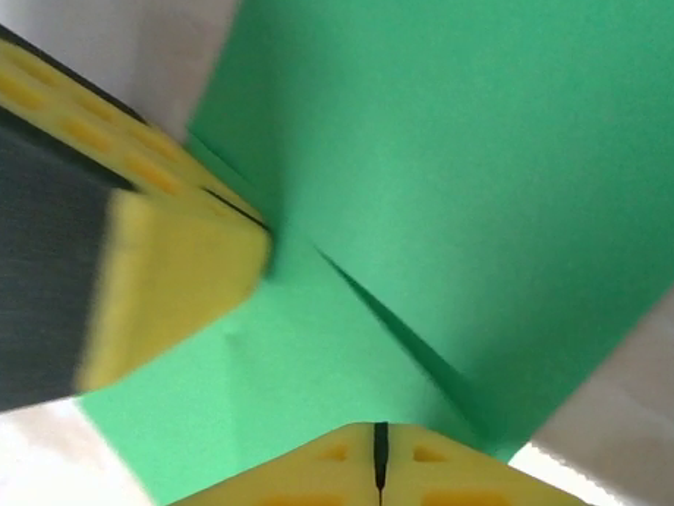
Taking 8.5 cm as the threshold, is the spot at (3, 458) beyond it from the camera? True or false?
true
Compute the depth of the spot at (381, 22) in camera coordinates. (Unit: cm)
10.1 cm
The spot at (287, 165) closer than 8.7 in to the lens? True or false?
true
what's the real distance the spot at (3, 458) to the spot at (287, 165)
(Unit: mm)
161 mm
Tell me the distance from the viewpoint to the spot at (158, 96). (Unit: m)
0.134 m
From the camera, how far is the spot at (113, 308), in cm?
9.2 cm
